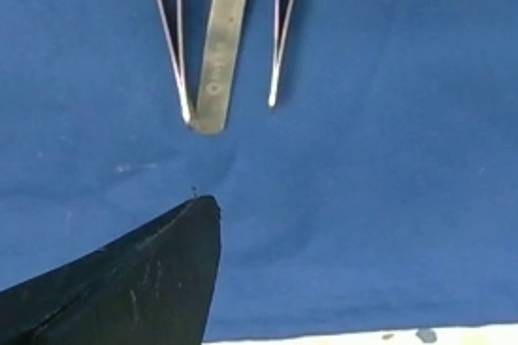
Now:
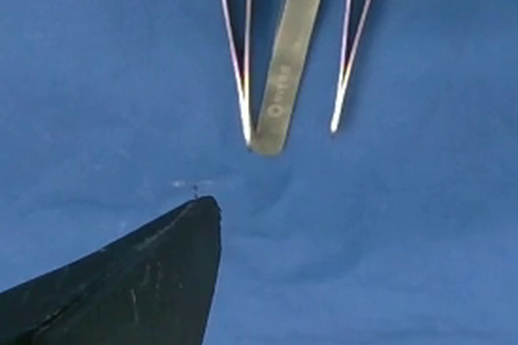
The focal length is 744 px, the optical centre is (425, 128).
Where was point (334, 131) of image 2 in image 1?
[273, 106]
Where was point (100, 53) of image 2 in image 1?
[34, 38]
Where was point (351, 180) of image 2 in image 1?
[294, 155]
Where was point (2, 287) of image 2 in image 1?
out of view
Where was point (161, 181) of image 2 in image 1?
[104, 167]
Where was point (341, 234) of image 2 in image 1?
[289, 212]
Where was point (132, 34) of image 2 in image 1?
[65, 18]
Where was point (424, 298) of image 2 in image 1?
[376, 273]
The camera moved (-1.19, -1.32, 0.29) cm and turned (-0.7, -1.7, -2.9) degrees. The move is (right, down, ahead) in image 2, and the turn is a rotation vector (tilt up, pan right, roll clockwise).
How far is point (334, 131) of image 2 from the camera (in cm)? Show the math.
Same point in image 1: (273, 106)
Lens distortion: small
Without the rotation = (273, 106) rotated by (0.7, 1.7, 2.9) degrees = (297, 90)
Shift in y = 90 - 131 = -41 px
Pixels from centre = 90 - 128 = -38 px
Depth = (focal length · move down - pixels from centre · move ahead) / shift = (744 · (-1.32) - (-38) · 0.29) / (-41) = (-982.08 - (-11.02)) / (-41) = -971.06 / (-41) = 23.7 cm
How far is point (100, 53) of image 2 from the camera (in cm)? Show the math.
Same point in image 1: (34, 38)
Lens distortion: small
Without the rotation = (34, 38) rotated by (0.7, 1.7, 2.9) degrees = (66, 11)
Shift in y = 11 - 53 = -42 px
Pixels from centre = 11 - 128 = -117 px
Depth = (focal length · move down - pixels from centre · move ahead) / shift = (744 · (-1.32) - (-117) · 0.29) / (-42) = (-982.08 - (-33.93)) / (-42) = -948.15 / (-42) = 22.6 cm
